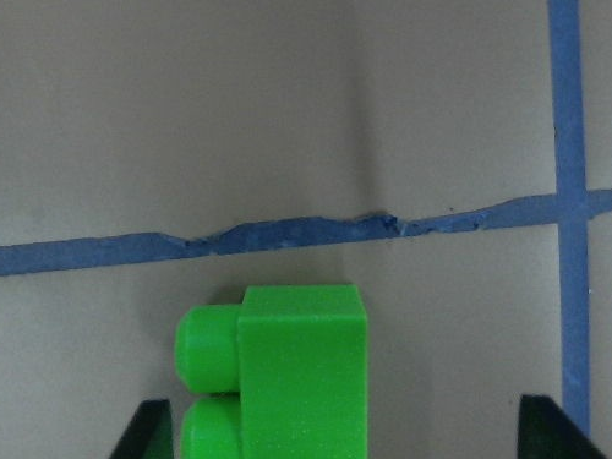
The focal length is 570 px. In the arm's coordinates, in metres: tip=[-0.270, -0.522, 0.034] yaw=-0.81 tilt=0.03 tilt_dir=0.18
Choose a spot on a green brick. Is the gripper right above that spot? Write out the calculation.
Green brick: pixel (294, 389)
Spot straight below the gripper: (339, 399)
Offset right in the image ≈ -0.013 m
Offset up in the image ≈ 0.004 m
Image right, in the arm's axes = (cos(yaw), sin(yaw)) = (cos(-0.81), sin(-0.81)) = (0.689, -0.724)
Image up, in the arm's axes = (-sin(yaw), cos(yaw)) = (0.724, 0.689)
Move = offset right · image right + offset up · image up = -0.013 · (0.689, -0.724) + 0.004 · (0.724, 0.689) = (-0.006, 0.012) m
New position = tip + move = (-0.270, -0.522) + (-0.006, 0.012) = (-0.276, -0.510) m
Distance to move = √((-0.006)² + 0.012²) = 0.013 m
Lined up (within 0.02 m)? 0.013 < 0.02, so yes
